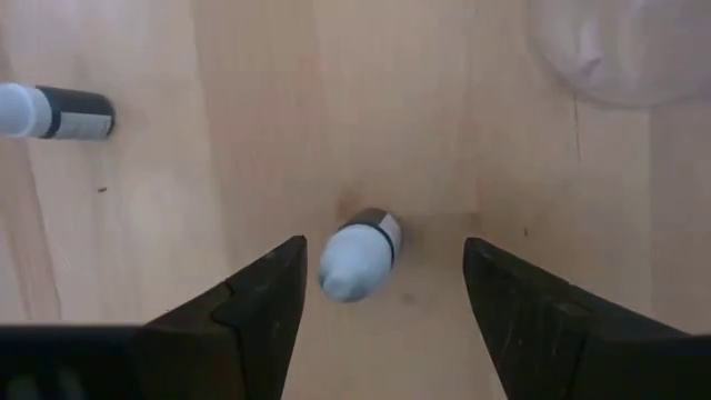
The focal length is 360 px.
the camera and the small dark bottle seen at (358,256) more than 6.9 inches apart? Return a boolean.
false
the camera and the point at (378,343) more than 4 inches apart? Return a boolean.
true
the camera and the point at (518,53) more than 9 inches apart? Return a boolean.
false
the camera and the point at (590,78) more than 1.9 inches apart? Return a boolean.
true
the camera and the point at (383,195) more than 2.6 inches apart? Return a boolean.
true
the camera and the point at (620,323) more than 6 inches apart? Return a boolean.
false
